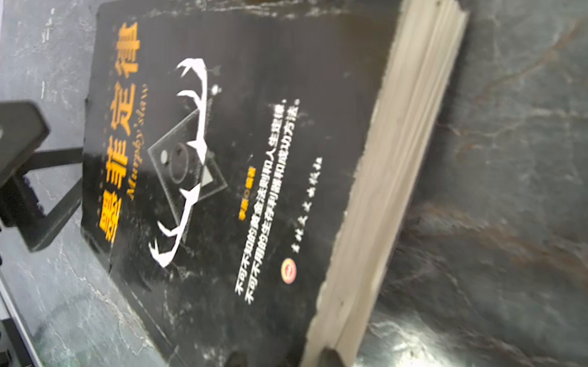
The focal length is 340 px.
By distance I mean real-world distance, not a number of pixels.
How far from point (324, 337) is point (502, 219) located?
6.3 centimetres

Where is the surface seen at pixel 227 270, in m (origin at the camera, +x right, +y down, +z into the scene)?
(-0.023, 0.027, 0.114)

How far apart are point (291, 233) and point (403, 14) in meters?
0.058

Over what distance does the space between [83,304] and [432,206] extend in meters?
0.281

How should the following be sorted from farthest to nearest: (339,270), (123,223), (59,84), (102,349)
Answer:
(59,84) → (102,349) → (123,223) → (339,270)

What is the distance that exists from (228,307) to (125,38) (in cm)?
14.9

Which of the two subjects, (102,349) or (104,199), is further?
(102,349)

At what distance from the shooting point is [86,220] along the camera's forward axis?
0.214 meters

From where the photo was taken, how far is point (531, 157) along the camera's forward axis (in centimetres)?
10.1

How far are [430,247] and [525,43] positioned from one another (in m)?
0.064

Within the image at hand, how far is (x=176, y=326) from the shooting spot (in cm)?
13.4

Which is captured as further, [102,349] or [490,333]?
[102,349]

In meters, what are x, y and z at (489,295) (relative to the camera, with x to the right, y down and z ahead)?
(0.060, 0.032, 0.108)

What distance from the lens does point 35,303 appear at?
1.096 feet

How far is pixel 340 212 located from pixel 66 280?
0.991 feet

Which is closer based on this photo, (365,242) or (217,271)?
(365,242)

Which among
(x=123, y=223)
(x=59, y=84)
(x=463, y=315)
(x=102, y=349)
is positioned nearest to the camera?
(x=463, y=315)

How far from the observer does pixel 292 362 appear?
9.1 cm

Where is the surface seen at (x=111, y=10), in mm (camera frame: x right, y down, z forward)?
(-109, -97, 196)

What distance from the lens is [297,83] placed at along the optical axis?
9.6 centimetres

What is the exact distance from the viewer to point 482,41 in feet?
0.353

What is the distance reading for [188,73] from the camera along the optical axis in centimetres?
13.7

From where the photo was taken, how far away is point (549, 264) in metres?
0.099
